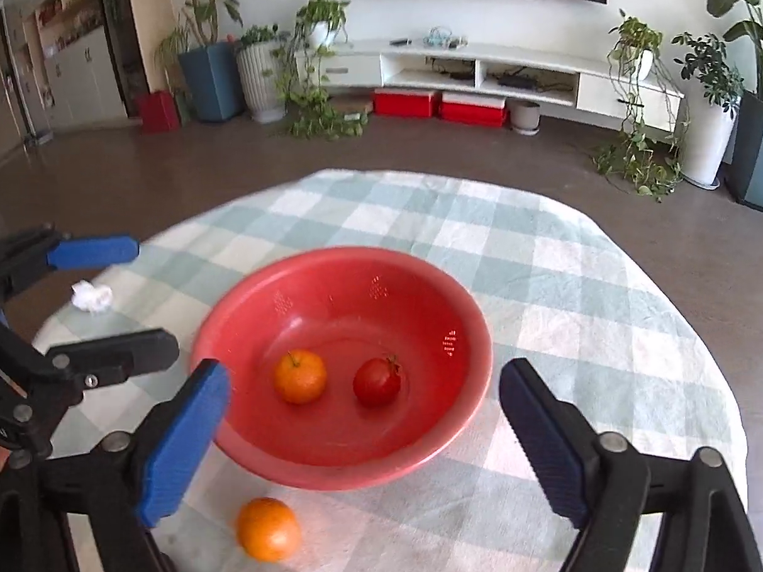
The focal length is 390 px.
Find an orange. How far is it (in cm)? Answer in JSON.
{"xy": [268, 536], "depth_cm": 16.5}
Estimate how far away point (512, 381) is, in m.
0.098
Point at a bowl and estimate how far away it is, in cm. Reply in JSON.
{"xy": [349, 306], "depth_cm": 32.1}
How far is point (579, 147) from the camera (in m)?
1.676
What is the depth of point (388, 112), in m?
2.105
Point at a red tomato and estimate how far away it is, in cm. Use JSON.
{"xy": [377, 379], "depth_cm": 25.1}
